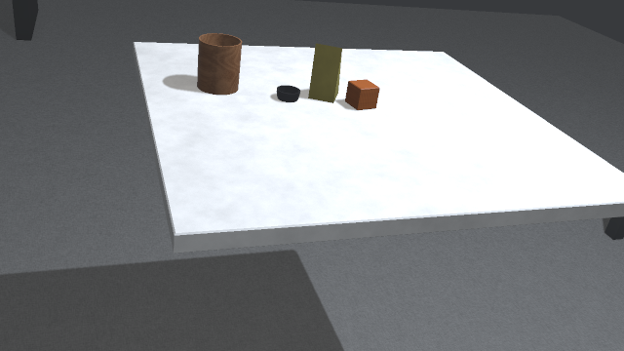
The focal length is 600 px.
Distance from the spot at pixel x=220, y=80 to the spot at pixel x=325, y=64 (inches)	8
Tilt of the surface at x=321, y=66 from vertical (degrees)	0
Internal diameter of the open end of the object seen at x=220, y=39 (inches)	3
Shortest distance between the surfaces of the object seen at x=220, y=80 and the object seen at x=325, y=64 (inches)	5
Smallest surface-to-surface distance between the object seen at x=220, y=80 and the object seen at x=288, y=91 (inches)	3
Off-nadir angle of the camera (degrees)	62
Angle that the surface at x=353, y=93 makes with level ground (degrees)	90
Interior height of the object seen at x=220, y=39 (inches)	3
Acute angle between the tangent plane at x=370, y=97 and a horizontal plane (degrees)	90
